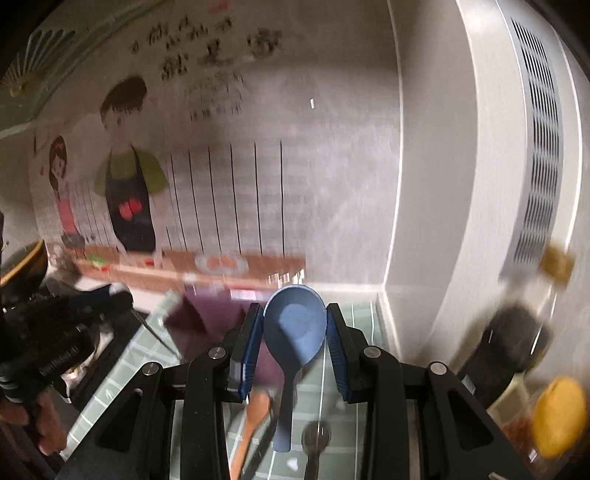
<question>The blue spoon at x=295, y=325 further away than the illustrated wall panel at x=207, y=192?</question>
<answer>no</answer>
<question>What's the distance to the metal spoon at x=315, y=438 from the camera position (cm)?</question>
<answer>21.0cm</answer>
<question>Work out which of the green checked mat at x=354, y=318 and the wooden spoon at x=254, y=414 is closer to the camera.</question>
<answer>the wooden spoon</answer>
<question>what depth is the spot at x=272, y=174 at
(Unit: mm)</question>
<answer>338mm</answer>
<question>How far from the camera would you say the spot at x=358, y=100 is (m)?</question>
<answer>0.269m</answer>
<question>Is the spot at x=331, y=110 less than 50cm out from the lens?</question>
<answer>yes</answer>
